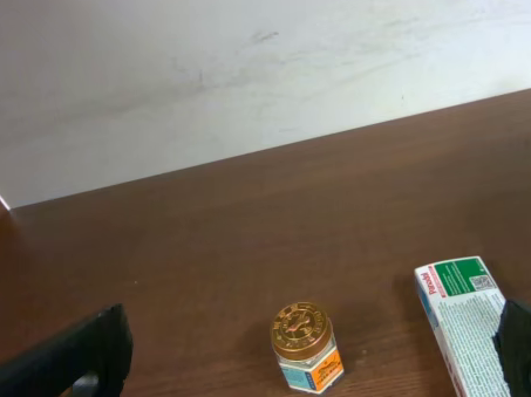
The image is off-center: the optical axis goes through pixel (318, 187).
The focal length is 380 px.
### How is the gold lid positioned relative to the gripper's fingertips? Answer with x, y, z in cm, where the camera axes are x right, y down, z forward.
[-0.9, 5.4, 14.5]

